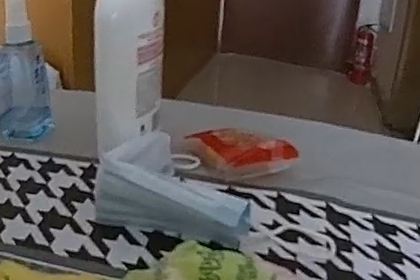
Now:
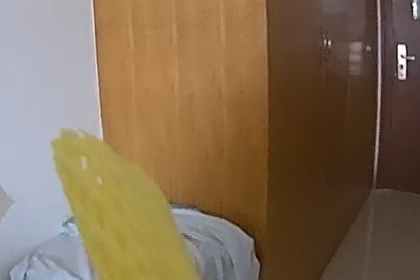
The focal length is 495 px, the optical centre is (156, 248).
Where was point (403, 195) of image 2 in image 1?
[248, 59]
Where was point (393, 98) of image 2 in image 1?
out of view
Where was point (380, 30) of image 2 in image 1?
out of view
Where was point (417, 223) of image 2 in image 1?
[260, 83]
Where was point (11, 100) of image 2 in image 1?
out of view
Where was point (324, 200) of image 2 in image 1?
hidden
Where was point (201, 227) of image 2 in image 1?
hidden
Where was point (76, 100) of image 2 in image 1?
out of view
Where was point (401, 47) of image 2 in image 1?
out of view
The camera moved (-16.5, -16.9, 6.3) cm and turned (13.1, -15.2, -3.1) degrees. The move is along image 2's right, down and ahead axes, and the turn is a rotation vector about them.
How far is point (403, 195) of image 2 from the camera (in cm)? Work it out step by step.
Same point in image 1: (248, 59)
Lens distortion: too large to triangulate
Estimated depth ≈ 338.4 cm
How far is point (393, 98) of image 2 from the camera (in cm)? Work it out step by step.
Same point in image 1: out of view, so can't triangulate
Estimated depth ≈ 324.9 cm
